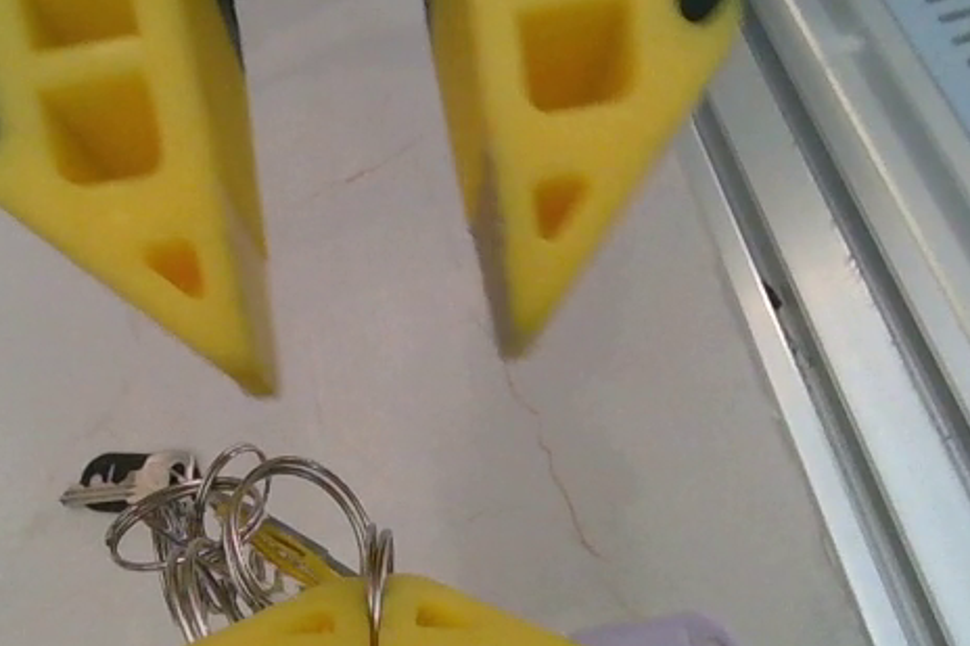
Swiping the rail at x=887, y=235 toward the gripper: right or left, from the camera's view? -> Left
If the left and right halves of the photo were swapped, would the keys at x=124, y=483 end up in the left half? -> No
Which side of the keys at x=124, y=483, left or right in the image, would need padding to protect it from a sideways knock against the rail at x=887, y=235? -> Right
